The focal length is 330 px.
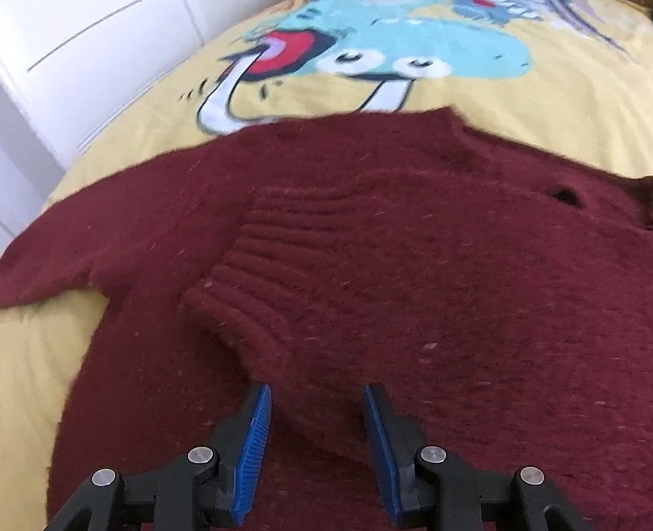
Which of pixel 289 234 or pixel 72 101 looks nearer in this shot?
pixel 289 234

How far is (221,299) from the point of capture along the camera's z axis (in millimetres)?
161

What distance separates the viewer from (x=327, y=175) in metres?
0.20

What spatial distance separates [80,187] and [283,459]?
42.4 cm

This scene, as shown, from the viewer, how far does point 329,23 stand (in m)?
0.48

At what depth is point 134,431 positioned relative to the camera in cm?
13.0

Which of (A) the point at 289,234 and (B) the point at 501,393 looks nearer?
(B) the point at 501,393

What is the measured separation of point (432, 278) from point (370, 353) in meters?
0.04

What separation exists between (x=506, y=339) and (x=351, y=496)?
3.55 inches

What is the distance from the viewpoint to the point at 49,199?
0.37 m

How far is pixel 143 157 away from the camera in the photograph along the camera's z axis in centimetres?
32.2

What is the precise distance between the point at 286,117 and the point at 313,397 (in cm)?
25.0

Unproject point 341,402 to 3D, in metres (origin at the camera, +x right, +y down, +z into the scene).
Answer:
(0.006, 0.054, 0.124)

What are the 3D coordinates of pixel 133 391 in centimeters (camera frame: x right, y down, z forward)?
(-10.1, 6.3, 14.2)

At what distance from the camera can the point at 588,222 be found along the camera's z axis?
0.459 feet

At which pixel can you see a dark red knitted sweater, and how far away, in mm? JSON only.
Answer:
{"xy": [486, 281], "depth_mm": 140}

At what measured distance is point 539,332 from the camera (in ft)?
0.40

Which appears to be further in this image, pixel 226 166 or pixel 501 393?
pixel 226 166

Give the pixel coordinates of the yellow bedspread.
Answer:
(19,367)
